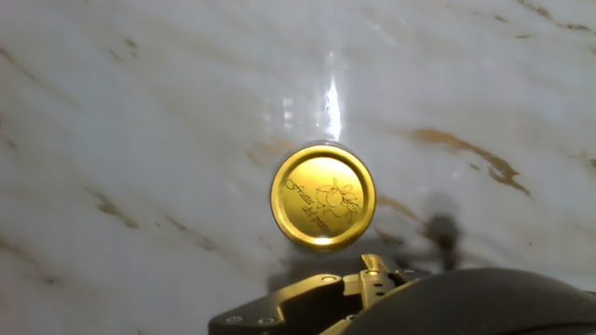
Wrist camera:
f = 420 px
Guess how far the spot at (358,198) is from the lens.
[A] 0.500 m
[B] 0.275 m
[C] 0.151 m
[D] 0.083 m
[B] 0.275 m
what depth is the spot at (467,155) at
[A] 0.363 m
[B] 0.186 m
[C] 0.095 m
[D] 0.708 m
[A] 0.363 m
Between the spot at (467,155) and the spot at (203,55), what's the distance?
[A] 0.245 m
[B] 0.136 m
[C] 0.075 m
[A] 0.245 m
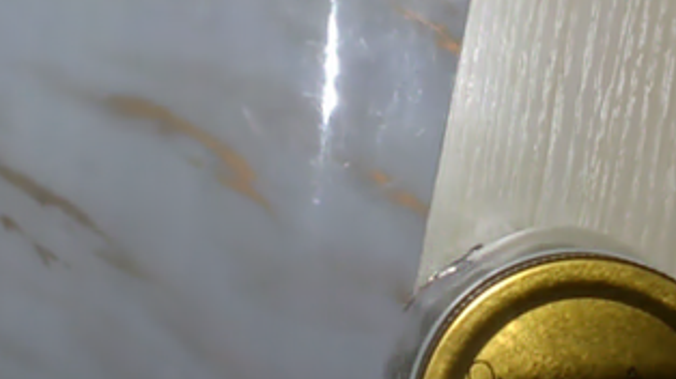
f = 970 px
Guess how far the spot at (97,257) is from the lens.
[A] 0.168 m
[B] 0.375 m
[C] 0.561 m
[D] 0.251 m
[C] 0.561 m
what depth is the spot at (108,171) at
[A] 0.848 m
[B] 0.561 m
[B] 0.561 m
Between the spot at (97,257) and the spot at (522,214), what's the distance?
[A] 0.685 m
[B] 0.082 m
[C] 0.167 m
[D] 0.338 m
[D] 0.338 m
